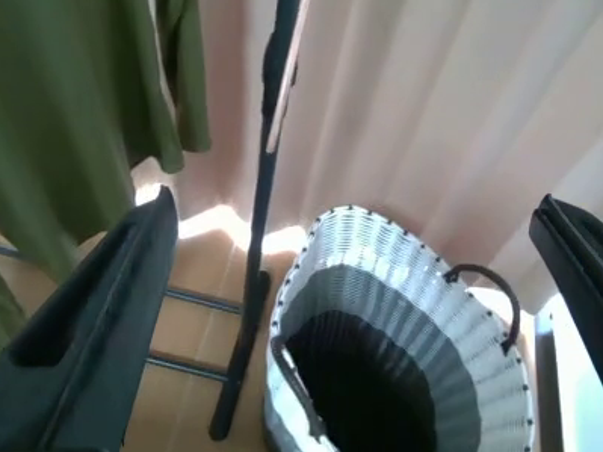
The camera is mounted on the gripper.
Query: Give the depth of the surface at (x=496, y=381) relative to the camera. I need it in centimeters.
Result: approx. 72.5 cm
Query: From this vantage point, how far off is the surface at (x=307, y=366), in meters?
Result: approx. 1.025 m
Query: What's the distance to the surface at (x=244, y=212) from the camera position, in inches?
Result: approx. 47.3 in
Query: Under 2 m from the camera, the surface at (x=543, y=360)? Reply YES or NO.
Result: YES
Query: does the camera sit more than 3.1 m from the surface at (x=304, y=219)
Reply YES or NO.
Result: NO
